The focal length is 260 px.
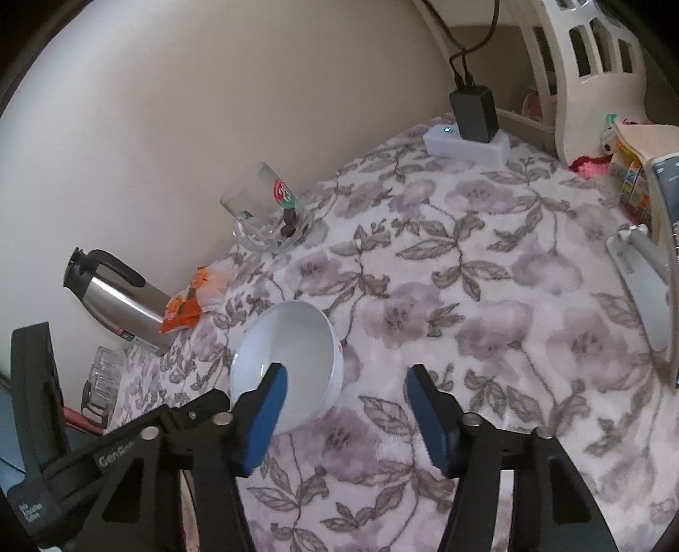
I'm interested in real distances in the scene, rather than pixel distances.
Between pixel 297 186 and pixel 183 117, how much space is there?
0.256m

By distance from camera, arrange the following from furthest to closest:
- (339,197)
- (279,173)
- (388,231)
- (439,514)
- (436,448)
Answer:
(279,173) → (339,197) → (388,231) → (439,514) → (436,448)

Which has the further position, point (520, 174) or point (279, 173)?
point (279, 173)

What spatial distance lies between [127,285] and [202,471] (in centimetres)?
47.2

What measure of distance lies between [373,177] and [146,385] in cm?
60.4

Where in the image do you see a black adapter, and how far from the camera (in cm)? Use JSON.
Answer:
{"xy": [472, 113], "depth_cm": 20.6}

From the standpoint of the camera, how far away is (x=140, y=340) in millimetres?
381

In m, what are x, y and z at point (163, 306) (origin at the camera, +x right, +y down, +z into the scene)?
(-0.349, 0.015, 0.415)

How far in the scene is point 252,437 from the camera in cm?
7.1

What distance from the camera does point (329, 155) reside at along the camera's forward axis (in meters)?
0.420

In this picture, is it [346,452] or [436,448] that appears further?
[346,452]

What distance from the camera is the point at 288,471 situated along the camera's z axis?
19.6 cm

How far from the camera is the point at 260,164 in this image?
292mm

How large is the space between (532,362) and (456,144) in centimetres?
26.6

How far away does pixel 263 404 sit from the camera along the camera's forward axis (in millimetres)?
86

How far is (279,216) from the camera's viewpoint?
0.320 m

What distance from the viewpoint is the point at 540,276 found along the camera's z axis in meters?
0.170

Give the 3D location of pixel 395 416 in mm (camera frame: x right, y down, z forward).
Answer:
(39, 89, 181)
